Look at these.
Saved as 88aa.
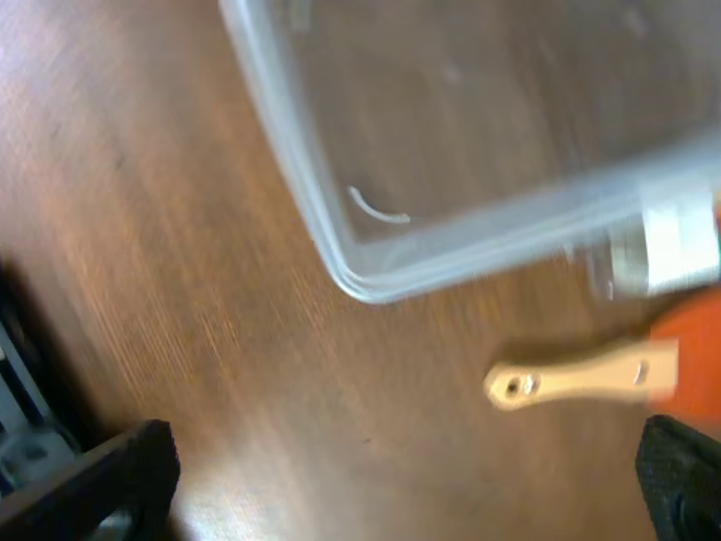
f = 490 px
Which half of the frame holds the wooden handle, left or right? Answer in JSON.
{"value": "right"}

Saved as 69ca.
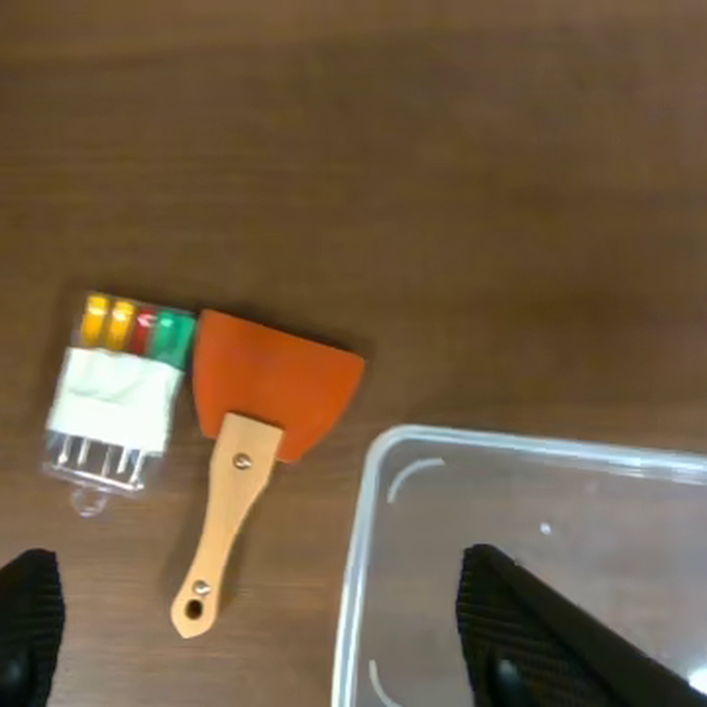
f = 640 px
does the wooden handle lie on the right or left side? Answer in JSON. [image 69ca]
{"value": "left"}

